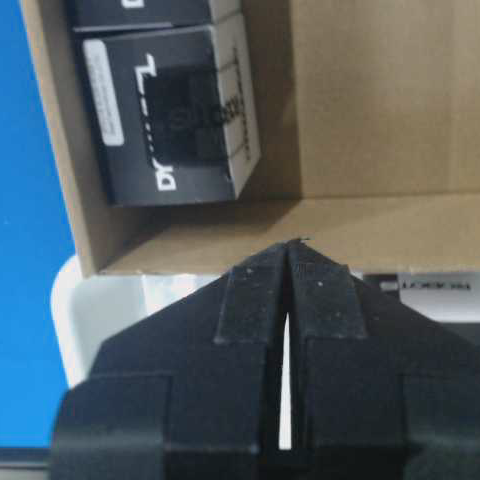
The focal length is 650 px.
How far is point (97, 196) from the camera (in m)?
0.231
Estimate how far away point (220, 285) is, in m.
0.118
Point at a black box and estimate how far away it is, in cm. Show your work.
Pixel: (172, 92)
Edge pixels: (162, 30), (189, 203)
Apparent size = sqrt((189 - 162)^2 + (203 - 30)^2) = 175 px
Actual size: about 5.8 cm
Depth = focal length * actual size / apparent size = 650 * 5.8 / 175 = 21.5 cm
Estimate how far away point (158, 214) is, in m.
0.282
